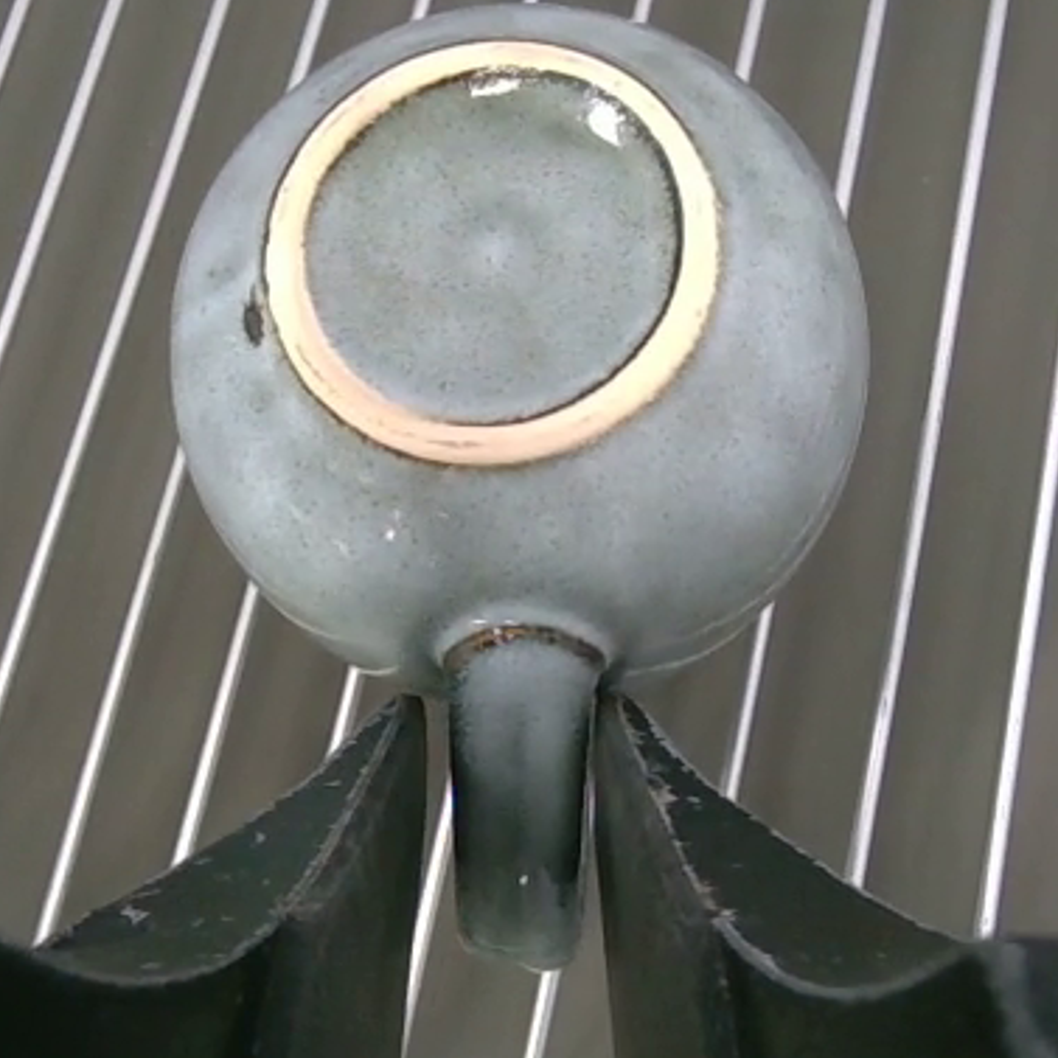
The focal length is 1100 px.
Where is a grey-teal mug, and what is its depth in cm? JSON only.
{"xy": [520, 315], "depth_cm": 12.6}
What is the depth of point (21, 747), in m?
0.25
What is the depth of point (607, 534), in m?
0.12
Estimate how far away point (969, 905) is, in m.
0.22
